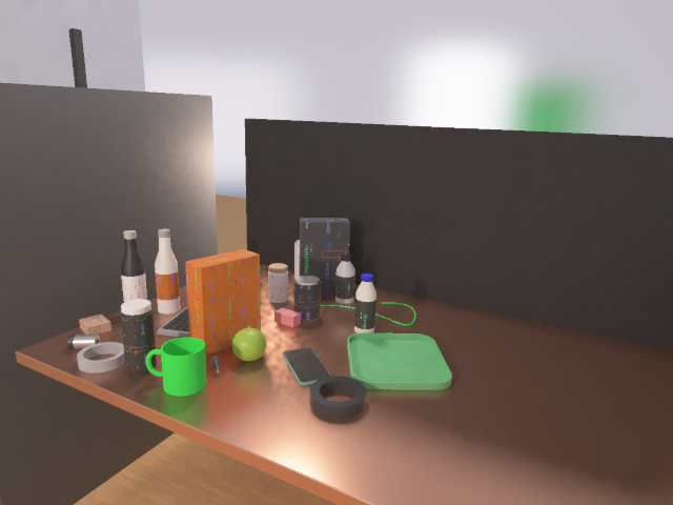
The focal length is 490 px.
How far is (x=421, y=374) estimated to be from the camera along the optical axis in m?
1.092

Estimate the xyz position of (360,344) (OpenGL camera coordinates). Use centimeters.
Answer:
(5.8, -22.7, -122.1)

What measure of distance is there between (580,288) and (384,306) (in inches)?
21.17

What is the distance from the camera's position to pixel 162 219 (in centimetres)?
167.7

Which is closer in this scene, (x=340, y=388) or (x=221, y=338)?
(x=340, y=388)

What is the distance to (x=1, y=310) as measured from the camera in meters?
1.259

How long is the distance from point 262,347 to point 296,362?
0.271 feet

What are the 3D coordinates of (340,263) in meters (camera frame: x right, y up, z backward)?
(0.011, -0.033, -1.478)

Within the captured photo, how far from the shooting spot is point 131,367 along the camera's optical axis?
1050 mm

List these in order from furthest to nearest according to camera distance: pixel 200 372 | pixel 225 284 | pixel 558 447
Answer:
1. pixel 225 284
2. pixel 200 372
3. pixel 558 447

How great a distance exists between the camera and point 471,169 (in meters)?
1.393

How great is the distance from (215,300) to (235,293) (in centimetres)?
5.5

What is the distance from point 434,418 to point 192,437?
45.0 cm

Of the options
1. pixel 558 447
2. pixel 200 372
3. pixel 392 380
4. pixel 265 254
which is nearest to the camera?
pixel 558 447

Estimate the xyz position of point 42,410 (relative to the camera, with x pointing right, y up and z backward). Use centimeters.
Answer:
(-83.4, -44.9, -140.2)

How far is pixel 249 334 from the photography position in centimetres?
110.6

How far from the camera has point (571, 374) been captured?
112.0 cm

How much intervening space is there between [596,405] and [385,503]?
53.1 cm

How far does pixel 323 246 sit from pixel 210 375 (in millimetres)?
581

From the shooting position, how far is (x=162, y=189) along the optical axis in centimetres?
165.7

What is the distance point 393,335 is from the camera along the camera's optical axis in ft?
4.126
